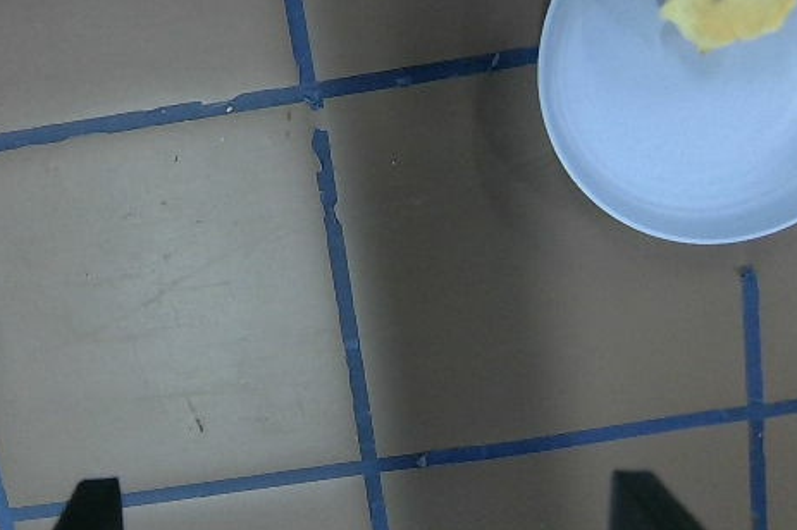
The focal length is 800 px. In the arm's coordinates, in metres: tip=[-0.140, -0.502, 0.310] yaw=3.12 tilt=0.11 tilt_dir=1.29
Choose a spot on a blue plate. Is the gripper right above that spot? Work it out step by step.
Blue plate: at (672, 117)
Where the gripper would land: (334, 192)
Offset right in the image: about 0.190 m
Offset up in the image: about 0.043 m
Image right, in the arm's axes = (cos(yaw), sin(yaw)) = (cos(3.12), sin(3.12)) = (-1.000, 0.022)
Image up, in the arm's axes = (-sin(yaw), cos(yaw)) = (-0.022, -1.000)
Move = offset right * image right + offset up * image up = 0.190 * (-1.000, 0.022) + 0.043 * (-0.022, -1.000) = (-0.191, -0.039) m
New position = tip + move = (-0.140, -0.502) + (-0.191, -0.039) = (-0.331, -0.541) m
Length of the move = sqrt((-0.191)^2 + (-0.039)^2) = 0.195 m
Lined up (within 0.02 m)? 0.195 >= 0.02, so no
